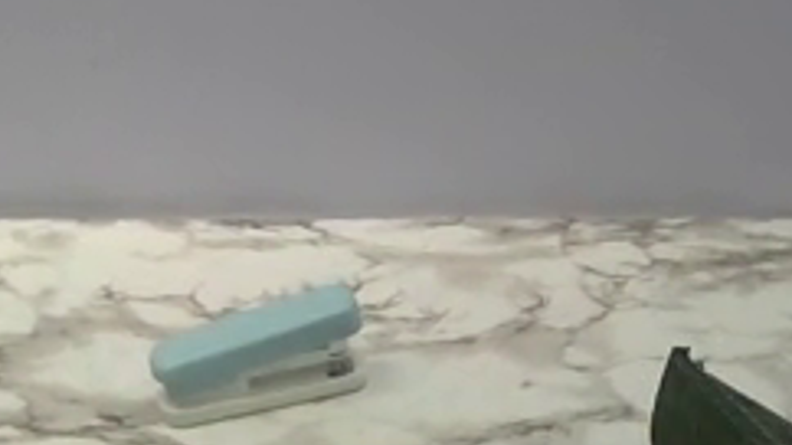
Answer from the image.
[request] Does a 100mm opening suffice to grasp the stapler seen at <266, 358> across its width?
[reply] Yes.
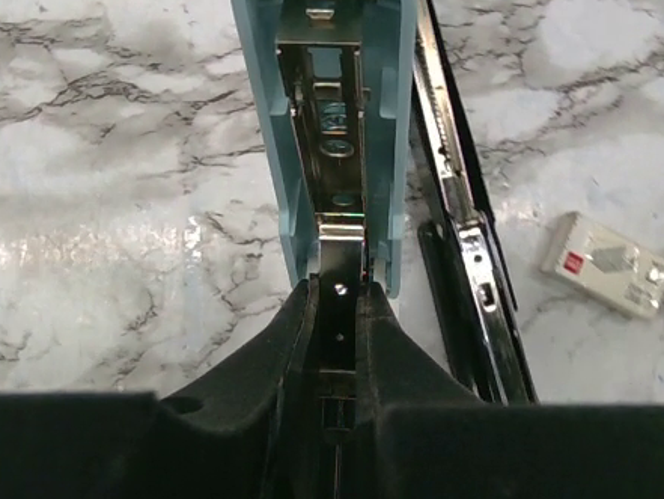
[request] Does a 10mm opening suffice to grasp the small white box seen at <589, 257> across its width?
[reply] No.
